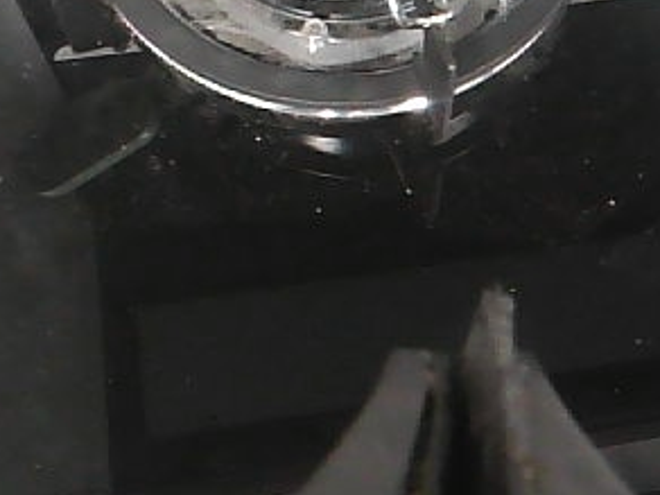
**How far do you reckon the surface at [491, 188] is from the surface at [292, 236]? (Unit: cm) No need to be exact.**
7

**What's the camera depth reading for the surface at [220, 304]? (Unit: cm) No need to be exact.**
35

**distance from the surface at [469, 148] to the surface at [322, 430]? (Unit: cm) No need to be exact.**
10

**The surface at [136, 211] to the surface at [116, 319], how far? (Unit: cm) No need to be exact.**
4

